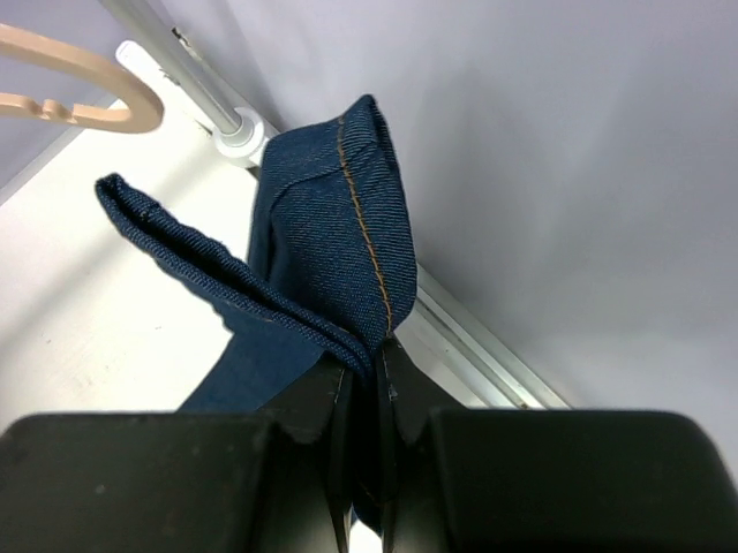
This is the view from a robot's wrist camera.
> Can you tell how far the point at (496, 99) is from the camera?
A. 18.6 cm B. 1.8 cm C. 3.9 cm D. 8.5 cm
A.
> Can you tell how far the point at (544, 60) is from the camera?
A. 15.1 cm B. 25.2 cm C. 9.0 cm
A.
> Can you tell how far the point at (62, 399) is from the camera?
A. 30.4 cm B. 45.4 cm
B.
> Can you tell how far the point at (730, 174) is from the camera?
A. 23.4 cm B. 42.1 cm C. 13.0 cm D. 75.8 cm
C.
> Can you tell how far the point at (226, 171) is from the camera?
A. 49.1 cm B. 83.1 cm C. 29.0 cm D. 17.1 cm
A.
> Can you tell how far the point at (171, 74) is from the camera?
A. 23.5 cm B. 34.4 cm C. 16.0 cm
B.
